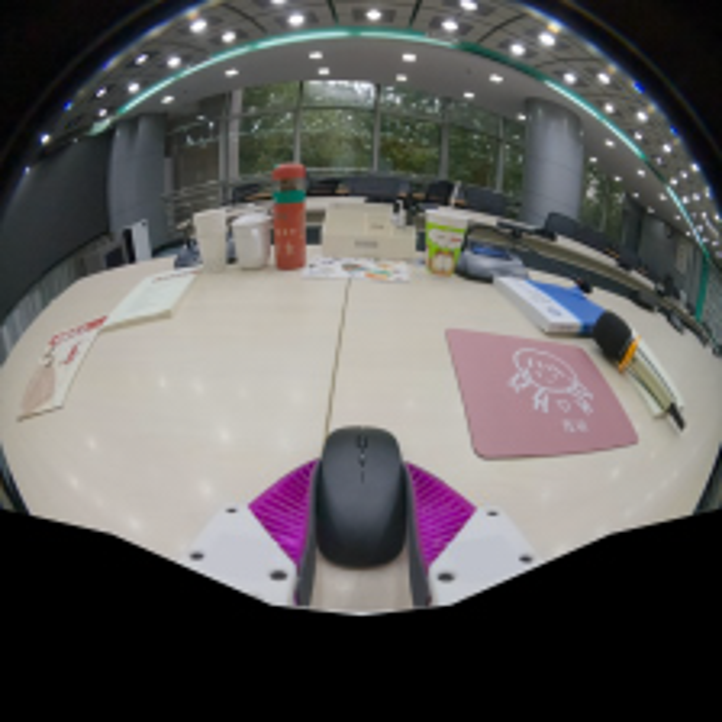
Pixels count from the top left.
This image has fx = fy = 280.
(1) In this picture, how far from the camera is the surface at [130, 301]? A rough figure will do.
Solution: I'd say 42 cm.
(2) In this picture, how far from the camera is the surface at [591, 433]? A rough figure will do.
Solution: I'd say 22 cm.
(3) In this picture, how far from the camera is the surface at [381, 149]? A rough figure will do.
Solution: I'd say 409 cm.
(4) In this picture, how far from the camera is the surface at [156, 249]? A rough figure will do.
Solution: I'd say 380 cm.
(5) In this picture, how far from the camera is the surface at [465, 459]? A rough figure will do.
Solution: I'd say 21 cm.
